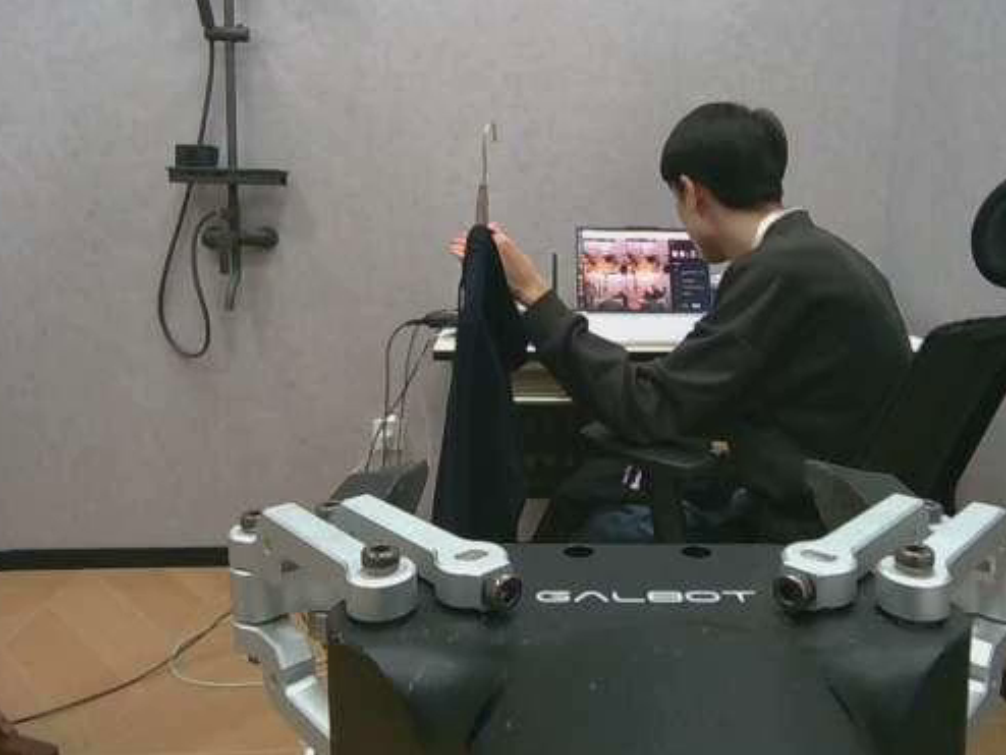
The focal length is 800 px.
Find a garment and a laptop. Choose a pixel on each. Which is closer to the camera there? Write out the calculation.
Garment: pixel (795, 363), depth ≈ 114.4 cm
Laptop: pixel (644, 287), depth ≈ 203.5 cm
Depths: 114.4 < 203.5
Closer to the camera: garment
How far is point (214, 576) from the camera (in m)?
2.169
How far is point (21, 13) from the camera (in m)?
2.039
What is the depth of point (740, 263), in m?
1.165
